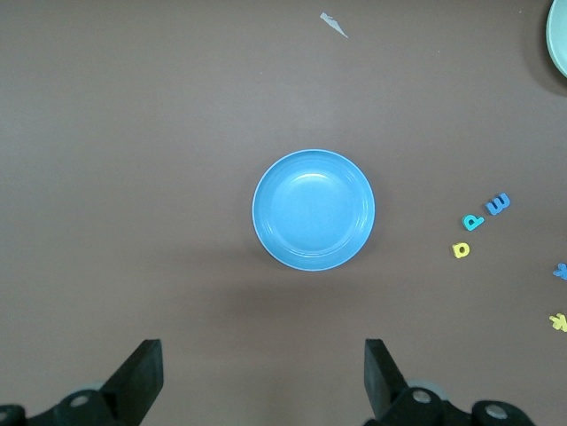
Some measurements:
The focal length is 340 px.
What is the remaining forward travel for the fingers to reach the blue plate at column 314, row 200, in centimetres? Something like 41.0cm.
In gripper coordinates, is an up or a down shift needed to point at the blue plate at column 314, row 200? Move up.
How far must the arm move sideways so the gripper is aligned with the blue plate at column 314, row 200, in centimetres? Maybe 5.5cm to the right.
